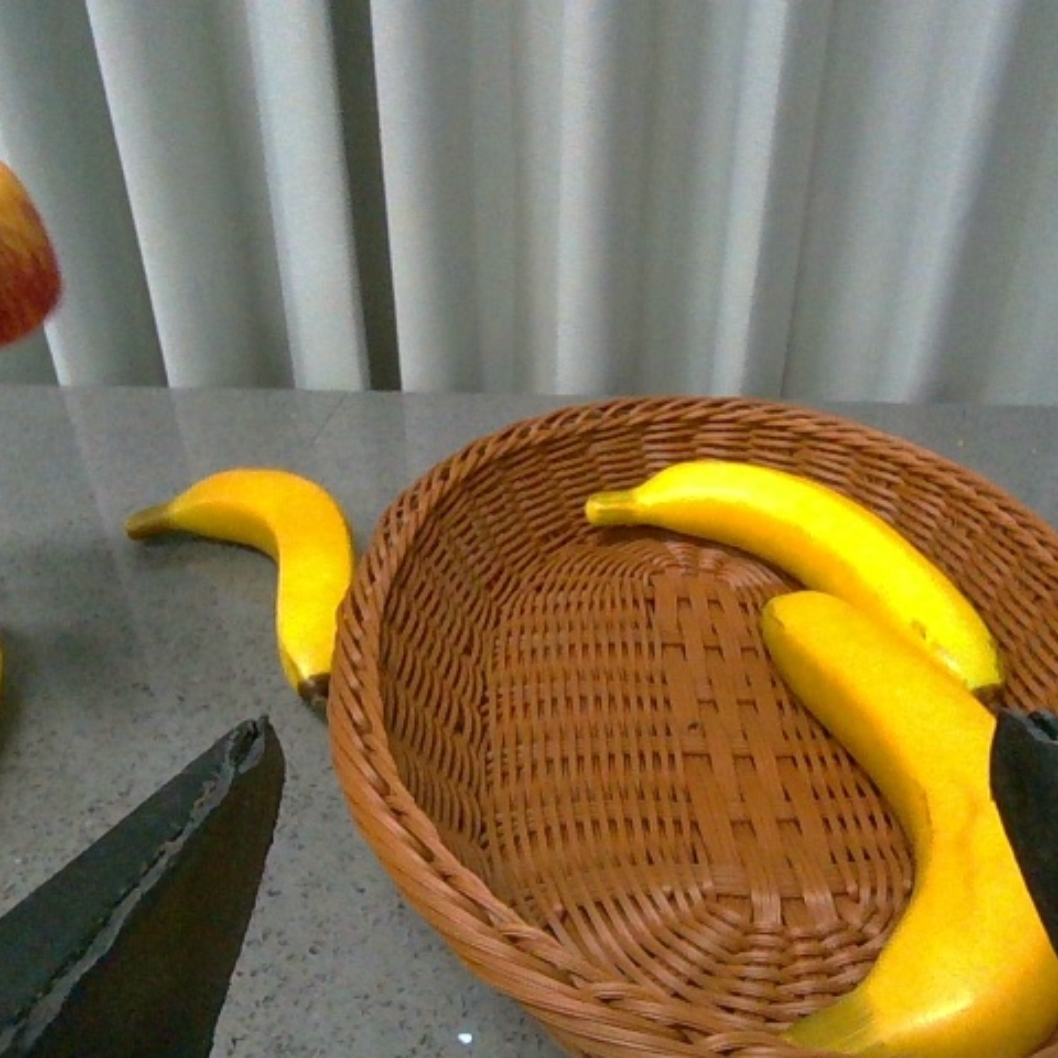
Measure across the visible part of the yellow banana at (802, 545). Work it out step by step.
Physical size ≈ 15.9 cm
Edge pixels: (650, 479), (983, 624)
Size in the image = sqrt((983 - 650)^2 + (624 - 479)^2) = 363 px
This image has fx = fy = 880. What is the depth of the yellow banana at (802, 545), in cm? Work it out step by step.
Distance = focal length * physical size / size in the image = 880 * 15.9 / 363 = 38.5 cm
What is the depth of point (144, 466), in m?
0.529
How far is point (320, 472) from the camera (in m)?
0.523
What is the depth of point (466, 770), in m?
0.291
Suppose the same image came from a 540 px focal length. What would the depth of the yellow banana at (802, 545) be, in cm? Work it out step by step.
Distance = focal length * physical size / size in the image = 540 * 15.9 / 363 = 23.7 cm
